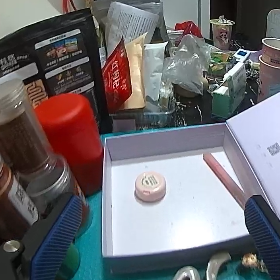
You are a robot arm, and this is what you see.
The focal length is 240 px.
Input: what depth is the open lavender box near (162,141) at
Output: Approx. 17.4 inches
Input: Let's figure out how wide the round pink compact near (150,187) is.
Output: Approx. 1.9 inches
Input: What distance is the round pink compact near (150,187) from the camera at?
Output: Approx. 14.7 inches
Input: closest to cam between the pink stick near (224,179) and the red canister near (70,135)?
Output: The red canister
